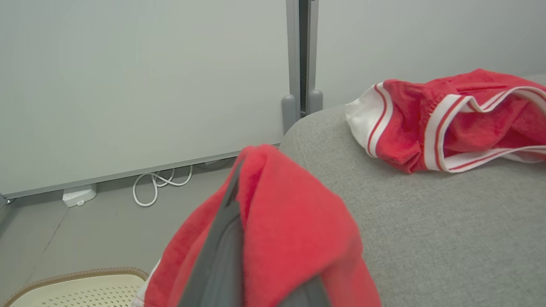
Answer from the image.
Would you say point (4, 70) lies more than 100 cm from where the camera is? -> No
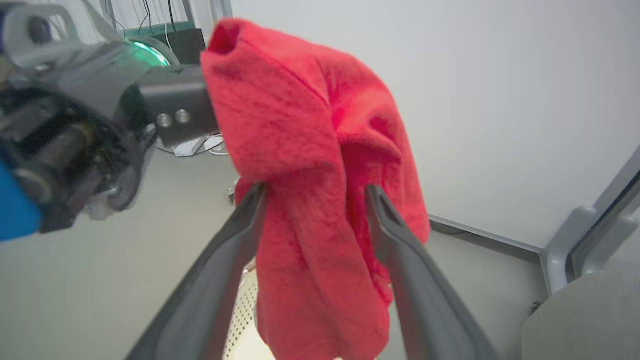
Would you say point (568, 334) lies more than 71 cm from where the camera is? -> No
